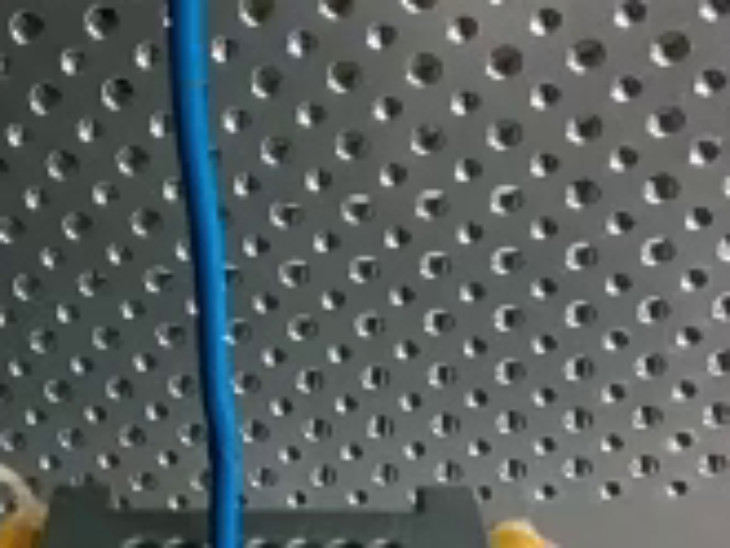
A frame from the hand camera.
Q: I'd like the distance from the camera to the spot at pixel <55, 413>.
A. 16 in
B. 26 in
C. 10 in
A: A.
Q: what depth is the spot at pixel <103, 466> at
A. 63 in
B. 40 in
C. 26 in
D. 17 in
A: D.
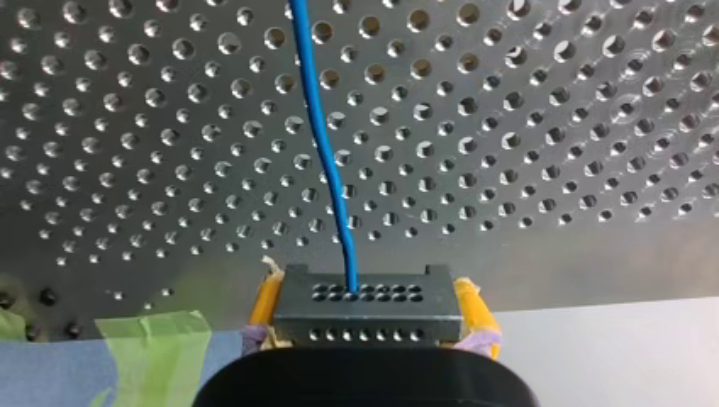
Q: I'd like the distance from the camera to the connector at <368, 316>.
A. 4 in
B. 2 in
A: A.
Q: what depth is the spot at pixel <665, 265> at
A. 11 in
B. 35 in
C. 20 in
A: A.
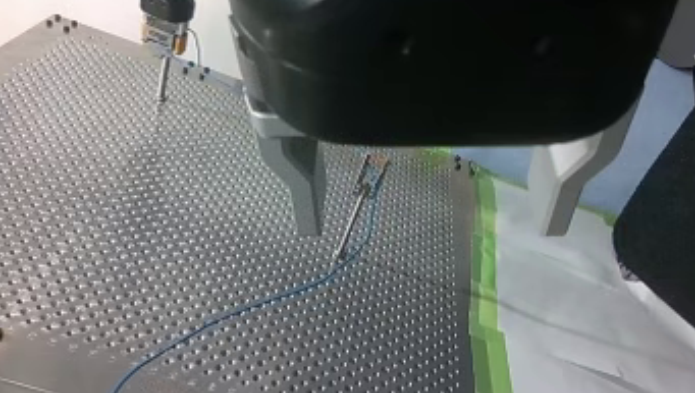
Q: I'd like the distance from the camera to the clip post at <351, 222>.
A. 59 in
B. 105 in
C. 33 in
A: C.
Q: what depth is the spot at pixel <431, 161> at
A. 141 in
B. 80 in
C. 26 in
D. 45 in
A: D.
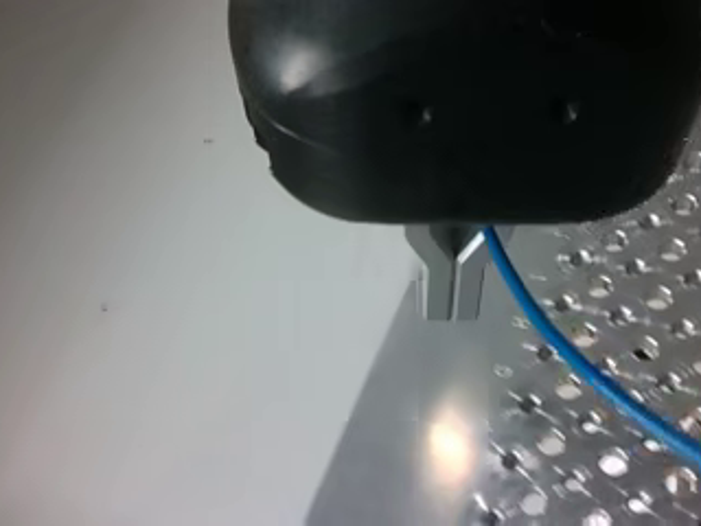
Q: I'd like the distance from the camera to the spot at pixel <599, 406>.
A. 23 in
B. 5 in
C. 8 in
D. 14 in
A: C.
Q: what depth is the spot at pixel <410, 270> at
A. 8 in
B. 15 in
C. 11 in
D. 21 in
A: C.
